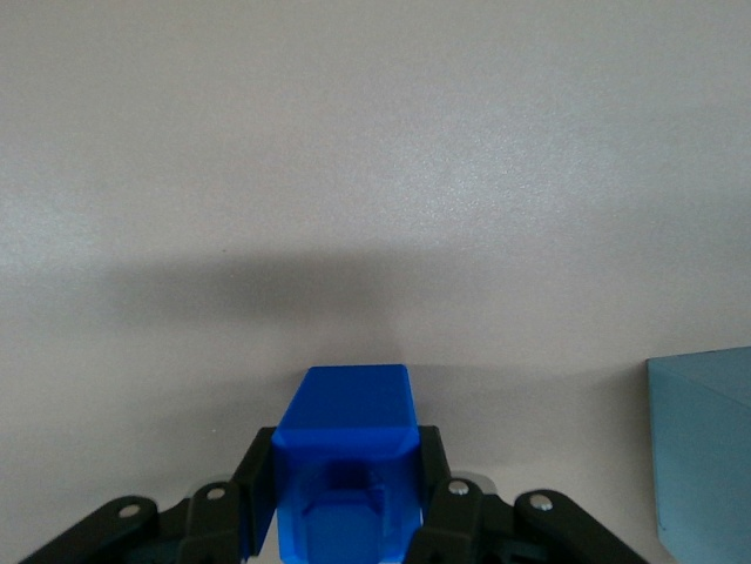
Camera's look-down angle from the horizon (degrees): 84
